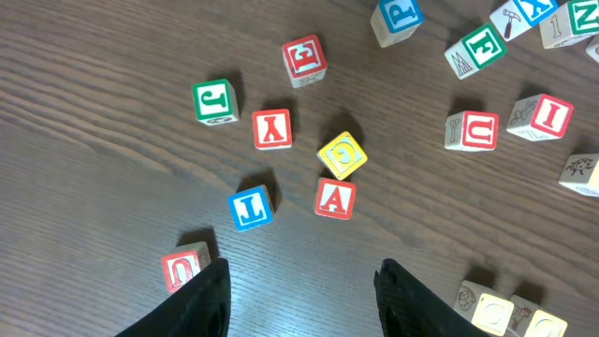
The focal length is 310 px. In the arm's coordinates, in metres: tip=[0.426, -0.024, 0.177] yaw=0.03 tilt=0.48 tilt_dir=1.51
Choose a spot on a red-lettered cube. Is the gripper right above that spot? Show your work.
Red-lettered cube: at (184, 268)
Going straight down, the gripper lands at: (290, 209)
Offset right in the picture ≈ -0.086 m
Offset up in the picture ≈ -0.046 m
Picture right, in the arm's axes = (cos(yaw), sin(yaw)) = (cos(0.03), sin(0.03)) = (1.000, 0.030)
Picture up, in the arm's axes = (-sin(yaw), cos(yaw)) = (-0.030, 1.000)
Move = offset right · picture right + offset up · picture up = -0.086 · (1.000, 0.030) + (-0.046) · (-0.030, 1.000) = (-0.085, -0.049) m
New position = tip + move = (0.426, -0.024) + (-0.085, -0.049) = (0.341, -0.073) m
Distance to move = √((-0.085)² + (-0.049)²) = 0.098 m
Lined up (within 0.02 m)? 0.098 ≥ 0.02, so no
